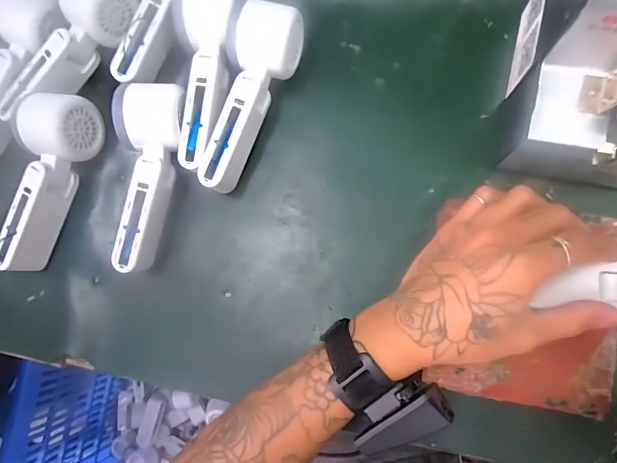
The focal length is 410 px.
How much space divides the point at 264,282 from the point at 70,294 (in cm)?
19.1

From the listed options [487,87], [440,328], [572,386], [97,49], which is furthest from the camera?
[97,49]

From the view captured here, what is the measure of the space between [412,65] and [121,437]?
102.1 centimetres

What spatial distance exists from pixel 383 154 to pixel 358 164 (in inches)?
0.97

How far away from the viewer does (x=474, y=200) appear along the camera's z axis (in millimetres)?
301

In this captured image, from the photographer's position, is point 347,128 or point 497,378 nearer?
point 497,378

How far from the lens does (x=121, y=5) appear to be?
389 mm

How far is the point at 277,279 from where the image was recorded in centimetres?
37.4

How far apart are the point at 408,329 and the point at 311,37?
0.931ft

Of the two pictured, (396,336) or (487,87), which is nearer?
(396,336)

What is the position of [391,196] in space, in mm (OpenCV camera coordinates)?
(75, -31, 372)

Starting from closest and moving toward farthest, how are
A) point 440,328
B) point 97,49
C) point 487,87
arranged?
point 440,328 → point 487,87 → point 97,49

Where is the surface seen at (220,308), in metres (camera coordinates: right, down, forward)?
(-0.080, 0.071, 0.380)

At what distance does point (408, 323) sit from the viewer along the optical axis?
272 mm

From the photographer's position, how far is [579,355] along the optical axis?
0.960 feet

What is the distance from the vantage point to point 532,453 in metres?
0.323

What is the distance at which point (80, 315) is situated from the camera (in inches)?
15.61

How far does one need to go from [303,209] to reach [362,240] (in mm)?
60

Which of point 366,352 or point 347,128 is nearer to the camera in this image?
point 366,352

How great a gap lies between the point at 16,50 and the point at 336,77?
0.296m

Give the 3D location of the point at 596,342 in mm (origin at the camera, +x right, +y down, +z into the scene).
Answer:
(207, 80, 291)

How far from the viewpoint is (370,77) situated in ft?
1.272

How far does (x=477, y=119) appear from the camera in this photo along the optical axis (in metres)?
0.367
